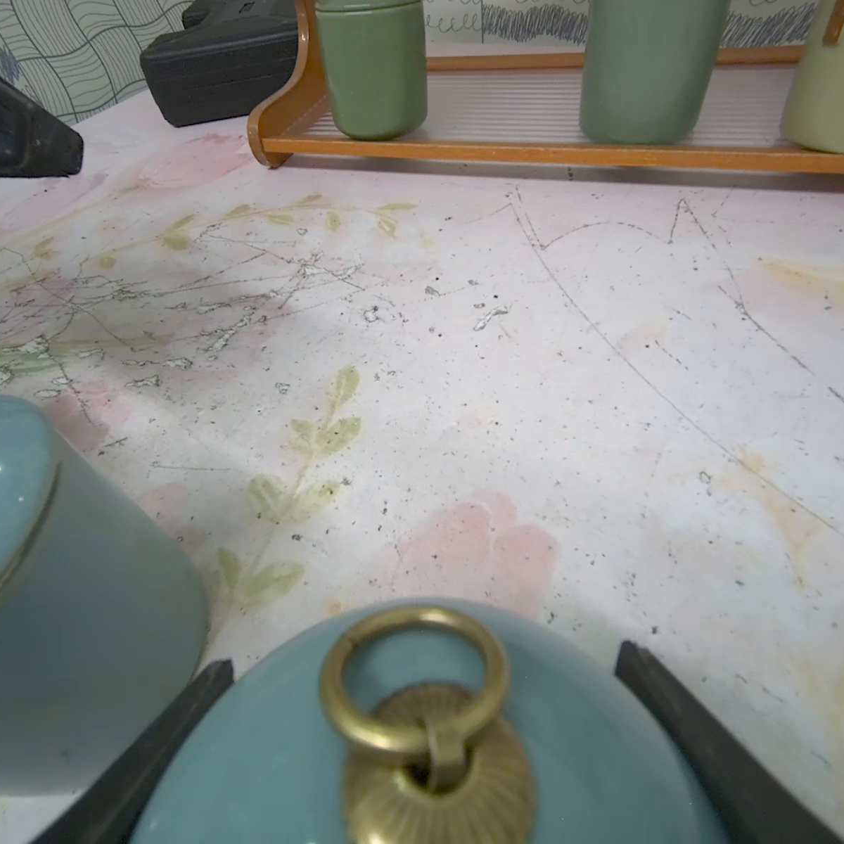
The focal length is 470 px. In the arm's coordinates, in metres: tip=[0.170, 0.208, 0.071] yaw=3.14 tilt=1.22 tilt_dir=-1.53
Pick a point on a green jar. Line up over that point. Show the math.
Green jar: pixel (371, 33)
Going straight down, the gripper lands at: (449, 748)
Error right in the image ≈ -0.033 m
Error up in the image ≈ 0.351 m
Image right, in the arm's axes = (cos(yaw), sin(yaw)) = (cos(3.14), sin(3.14)) = (-1.000, 0.002)
Image up, in the arm's axes = (-sin(yaw), cos(yaw)) = (-0.002, -1.000)
Move = error right × image right + error up × image up = -0.033 × (-1.000, 0.002) + 0.351 × (-0.002, -1.000) = (0.032, -0.351) m
New position = tip + move = (0.170, 0.208) + (0.032, -0.351) = (0.202, -0.143) m
Length of the move = √(0.032² + (-0.351)²) = 0.352 m
Lined up before moving (within 0.02 m)? 0.352 ≥ 0.02, so no
